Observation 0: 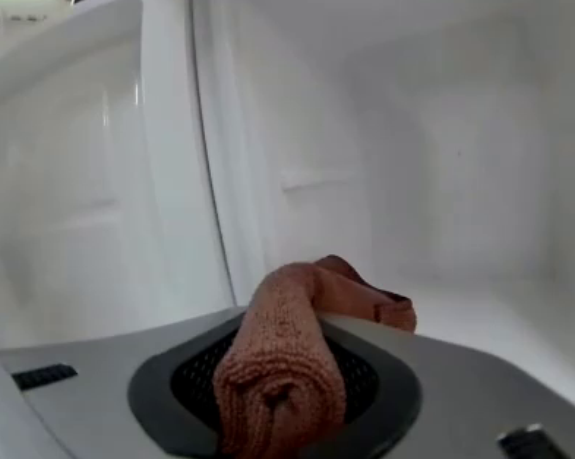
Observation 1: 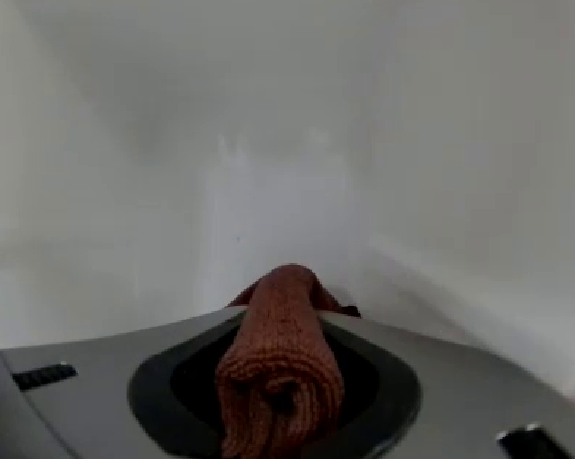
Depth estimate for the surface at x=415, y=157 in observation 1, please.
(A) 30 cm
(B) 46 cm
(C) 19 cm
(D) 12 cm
D
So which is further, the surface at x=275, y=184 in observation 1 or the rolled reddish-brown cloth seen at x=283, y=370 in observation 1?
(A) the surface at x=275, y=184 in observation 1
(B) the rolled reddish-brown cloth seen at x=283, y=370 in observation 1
A
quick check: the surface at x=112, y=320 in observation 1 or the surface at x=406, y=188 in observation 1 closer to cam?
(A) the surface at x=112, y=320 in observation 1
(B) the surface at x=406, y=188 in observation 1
B
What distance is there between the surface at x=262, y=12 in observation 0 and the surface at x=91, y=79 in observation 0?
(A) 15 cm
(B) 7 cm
A
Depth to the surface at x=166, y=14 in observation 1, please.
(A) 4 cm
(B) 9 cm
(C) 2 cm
B
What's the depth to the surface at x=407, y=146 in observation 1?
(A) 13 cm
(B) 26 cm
A
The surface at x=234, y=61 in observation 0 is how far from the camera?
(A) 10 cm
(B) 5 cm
A
